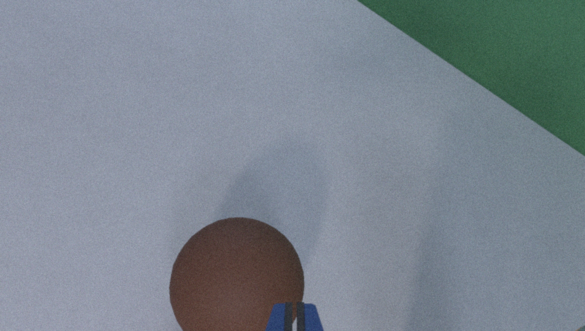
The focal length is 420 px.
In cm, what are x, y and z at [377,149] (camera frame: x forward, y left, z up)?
(38.4, -7.7, 1.5)

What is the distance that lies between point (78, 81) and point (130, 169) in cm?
10.4

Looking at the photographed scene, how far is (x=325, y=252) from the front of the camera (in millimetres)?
285

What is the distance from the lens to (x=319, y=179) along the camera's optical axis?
0.334 meters

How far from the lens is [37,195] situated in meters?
0.257

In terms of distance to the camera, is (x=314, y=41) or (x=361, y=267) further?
(x=314, y=41)

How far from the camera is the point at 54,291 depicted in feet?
0.722

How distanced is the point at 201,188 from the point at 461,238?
0.665 feet

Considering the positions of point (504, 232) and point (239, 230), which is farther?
point (504, 232)

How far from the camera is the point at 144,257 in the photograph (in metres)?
0.247

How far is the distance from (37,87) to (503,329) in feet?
1.227

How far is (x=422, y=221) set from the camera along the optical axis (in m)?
0.332

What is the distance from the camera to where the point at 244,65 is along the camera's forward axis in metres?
0.423

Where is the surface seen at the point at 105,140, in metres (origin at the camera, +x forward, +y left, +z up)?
(0.303, 0.133, 0.018)

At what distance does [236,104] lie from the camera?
37.4cm

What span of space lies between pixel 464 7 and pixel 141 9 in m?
0.445

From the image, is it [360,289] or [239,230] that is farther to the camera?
[360,289]

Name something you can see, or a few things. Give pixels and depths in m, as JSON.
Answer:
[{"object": "ball", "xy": [234, 276], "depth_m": 0.183}]
